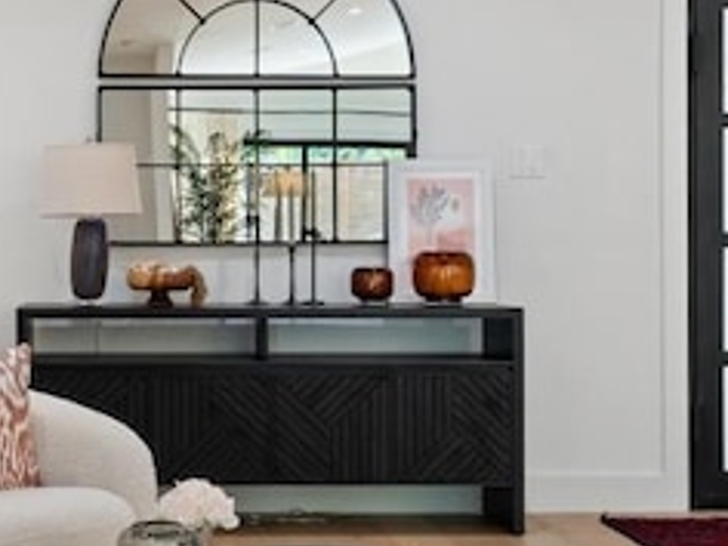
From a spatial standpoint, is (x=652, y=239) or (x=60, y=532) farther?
(x=652, y=239)

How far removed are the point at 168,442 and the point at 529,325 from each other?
4.93 feet

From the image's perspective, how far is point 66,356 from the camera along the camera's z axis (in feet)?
18.0

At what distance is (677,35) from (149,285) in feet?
7.41

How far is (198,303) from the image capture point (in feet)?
18.4

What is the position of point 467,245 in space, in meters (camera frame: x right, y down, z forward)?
(0.38, -0.11, 5.85)

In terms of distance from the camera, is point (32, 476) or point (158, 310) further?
point (158, 310)

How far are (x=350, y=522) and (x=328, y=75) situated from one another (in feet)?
5.52

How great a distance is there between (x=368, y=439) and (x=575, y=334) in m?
0.99

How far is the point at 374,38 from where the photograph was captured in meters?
5.87

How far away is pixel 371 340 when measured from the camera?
594 centimetres

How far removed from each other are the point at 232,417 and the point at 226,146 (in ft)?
3.46

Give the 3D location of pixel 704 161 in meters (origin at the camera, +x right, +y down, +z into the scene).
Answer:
(1.31, -0.43, 6.11)

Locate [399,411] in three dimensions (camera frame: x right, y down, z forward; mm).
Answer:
(122, 496, 5550)

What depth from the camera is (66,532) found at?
3476 mm

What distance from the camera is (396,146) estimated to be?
5.88m

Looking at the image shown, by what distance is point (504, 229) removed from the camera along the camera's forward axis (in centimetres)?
597

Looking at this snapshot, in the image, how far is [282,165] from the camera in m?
5.83

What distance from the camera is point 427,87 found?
19.4ft

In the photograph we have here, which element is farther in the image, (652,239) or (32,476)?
(652,239)

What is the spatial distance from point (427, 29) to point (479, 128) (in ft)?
1.41
